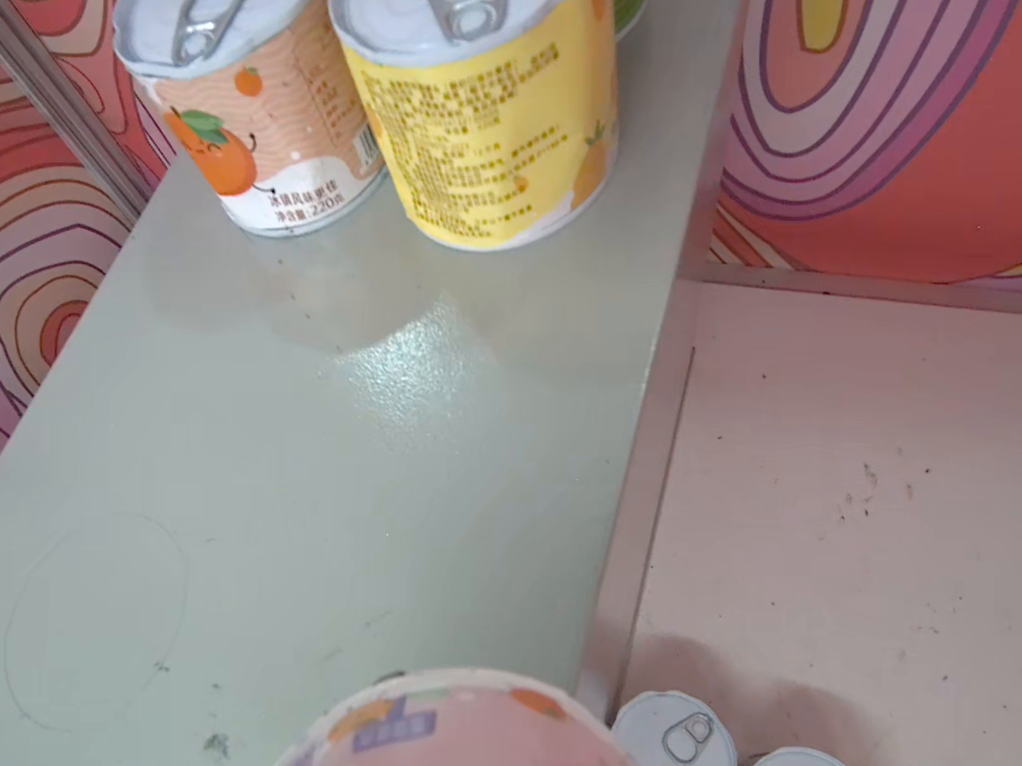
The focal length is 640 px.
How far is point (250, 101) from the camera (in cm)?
19.0
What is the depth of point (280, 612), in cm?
17.5
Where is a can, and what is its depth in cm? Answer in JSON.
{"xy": [472, 22], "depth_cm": 15.8}
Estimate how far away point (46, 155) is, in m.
0.738
